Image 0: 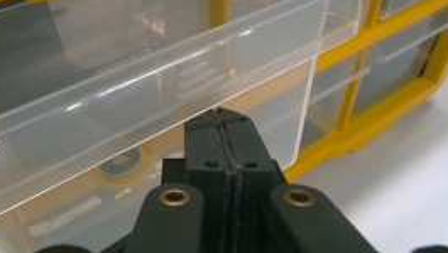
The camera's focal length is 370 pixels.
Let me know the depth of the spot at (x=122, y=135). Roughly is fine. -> 88mm
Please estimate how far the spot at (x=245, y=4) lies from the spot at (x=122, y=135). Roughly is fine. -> 94mm
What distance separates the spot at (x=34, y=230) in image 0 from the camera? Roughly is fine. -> 119mm
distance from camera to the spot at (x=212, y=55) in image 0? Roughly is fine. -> 91mm
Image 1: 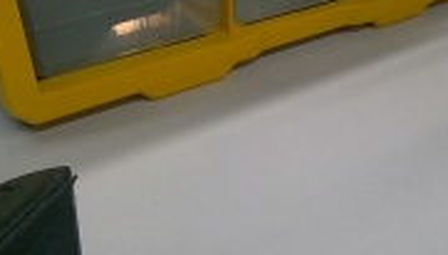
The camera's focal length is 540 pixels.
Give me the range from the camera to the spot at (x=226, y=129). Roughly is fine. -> 293mm
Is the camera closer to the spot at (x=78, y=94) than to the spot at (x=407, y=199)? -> No
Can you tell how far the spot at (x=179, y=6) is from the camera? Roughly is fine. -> 314mm
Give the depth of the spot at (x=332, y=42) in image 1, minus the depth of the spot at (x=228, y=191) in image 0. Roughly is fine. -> 294mm
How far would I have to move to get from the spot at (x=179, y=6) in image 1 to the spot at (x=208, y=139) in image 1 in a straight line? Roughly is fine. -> 83mm
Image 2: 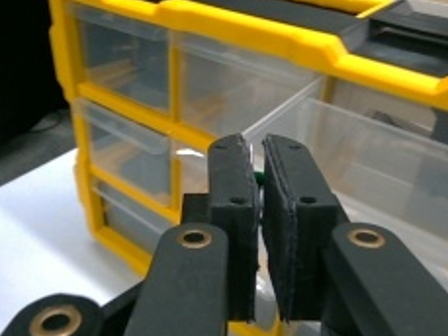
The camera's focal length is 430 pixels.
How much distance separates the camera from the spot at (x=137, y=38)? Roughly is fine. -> 333mm
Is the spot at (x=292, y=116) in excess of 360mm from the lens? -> No
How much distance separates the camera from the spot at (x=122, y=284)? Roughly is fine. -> 480mm
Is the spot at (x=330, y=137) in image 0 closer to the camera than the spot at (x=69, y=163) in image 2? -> Yes
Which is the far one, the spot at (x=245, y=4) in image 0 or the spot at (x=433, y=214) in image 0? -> The spot at (x=433, y=214) in image 0
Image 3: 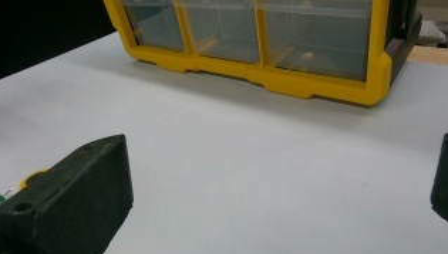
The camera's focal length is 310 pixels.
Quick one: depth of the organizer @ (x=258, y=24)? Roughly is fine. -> 324mm
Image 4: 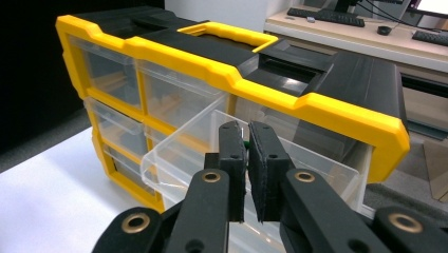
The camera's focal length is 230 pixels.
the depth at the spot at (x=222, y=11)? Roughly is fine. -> 1345mm
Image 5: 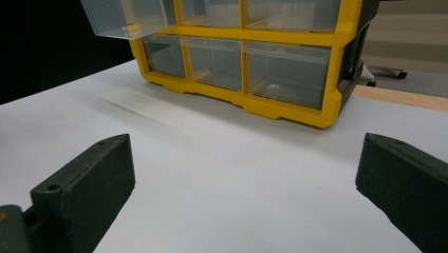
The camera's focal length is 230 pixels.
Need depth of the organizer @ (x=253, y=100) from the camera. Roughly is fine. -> 340mm
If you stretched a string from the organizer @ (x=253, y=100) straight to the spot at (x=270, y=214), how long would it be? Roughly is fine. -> 179mm
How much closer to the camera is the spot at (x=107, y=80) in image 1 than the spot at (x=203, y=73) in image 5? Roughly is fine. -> 107mm
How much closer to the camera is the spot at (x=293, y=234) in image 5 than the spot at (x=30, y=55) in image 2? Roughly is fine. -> 1243mm
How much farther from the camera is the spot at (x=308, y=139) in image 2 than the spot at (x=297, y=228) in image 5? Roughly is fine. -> 48mm
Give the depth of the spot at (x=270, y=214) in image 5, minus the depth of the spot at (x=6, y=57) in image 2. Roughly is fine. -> -1155mm
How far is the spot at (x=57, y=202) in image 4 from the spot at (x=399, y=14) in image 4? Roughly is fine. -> 2069mm
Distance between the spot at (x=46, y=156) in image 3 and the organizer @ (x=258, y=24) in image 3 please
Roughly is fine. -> 258mm
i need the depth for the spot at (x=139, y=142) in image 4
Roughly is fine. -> 345mm
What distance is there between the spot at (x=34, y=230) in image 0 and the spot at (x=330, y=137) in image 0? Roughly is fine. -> 246mm
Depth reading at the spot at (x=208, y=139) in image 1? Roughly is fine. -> 284mm
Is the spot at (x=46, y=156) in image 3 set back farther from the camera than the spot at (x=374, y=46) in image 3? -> Yes
